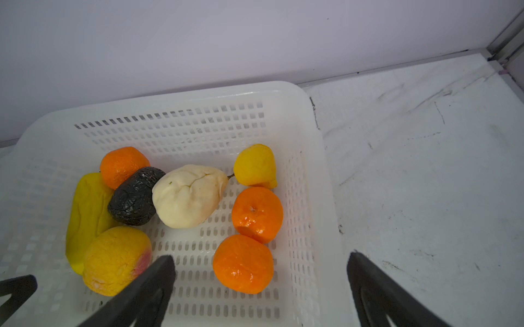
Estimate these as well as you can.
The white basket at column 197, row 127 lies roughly 18.6 cm from the fingertips.
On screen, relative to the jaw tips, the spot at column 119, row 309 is lower.
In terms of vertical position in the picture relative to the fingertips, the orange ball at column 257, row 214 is further up.
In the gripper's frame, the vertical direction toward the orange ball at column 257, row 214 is down.
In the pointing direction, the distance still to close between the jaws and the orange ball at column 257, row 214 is 9.0 cm.
